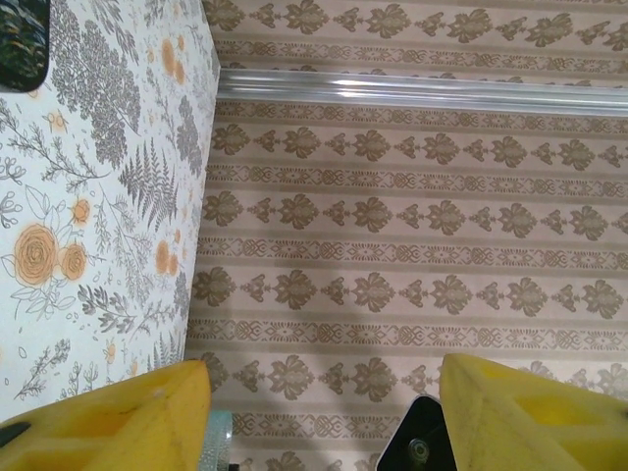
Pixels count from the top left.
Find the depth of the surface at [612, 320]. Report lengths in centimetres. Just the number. 65.1
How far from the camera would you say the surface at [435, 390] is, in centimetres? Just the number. 61.0
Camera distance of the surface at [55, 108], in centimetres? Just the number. 25.6
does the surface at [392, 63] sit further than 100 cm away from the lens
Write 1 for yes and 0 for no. 0
